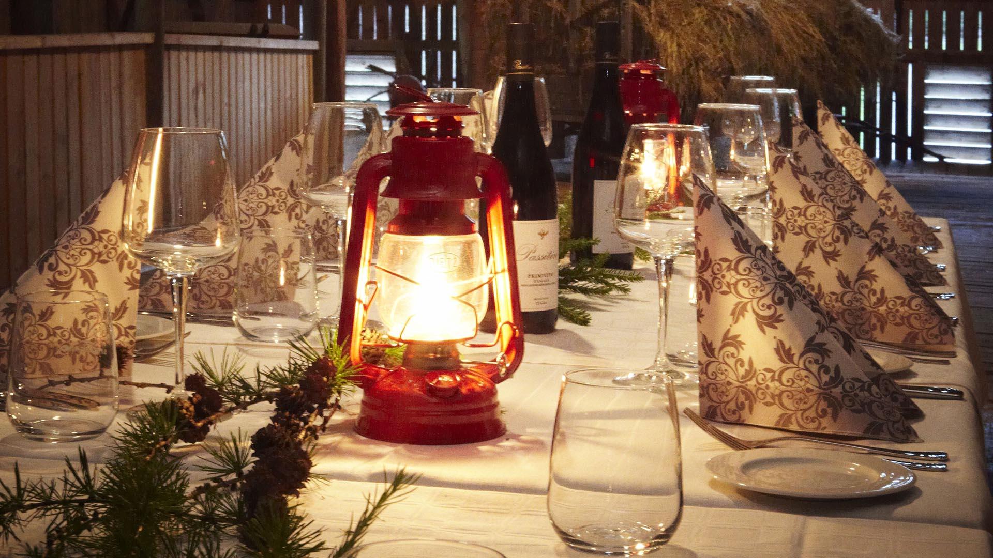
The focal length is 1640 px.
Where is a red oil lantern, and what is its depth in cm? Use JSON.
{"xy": [433, 284], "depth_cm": 121.5}
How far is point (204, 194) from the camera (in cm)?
123.4
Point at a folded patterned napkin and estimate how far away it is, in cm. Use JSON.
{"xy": [781, 343], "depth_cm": 125.6}
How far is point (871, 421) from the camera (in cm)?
122.3
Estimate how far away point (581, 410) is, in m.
0.923
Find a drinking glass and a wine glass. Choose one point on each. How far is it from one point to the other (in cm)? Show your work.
Drinking glass: at (661, 203), depth ≈ 133.8 cm
Wine glass: at (181, 210), depth ≈ 123.3 cm
Gap across the image ≈ 37.2 cm
Depth gap = 133.8 - 123.3 = 10.5 cm
Straight-line distance = √(gap across the image² + depth gap²) = √(37.2² + 10.5²) = 38.7 cm
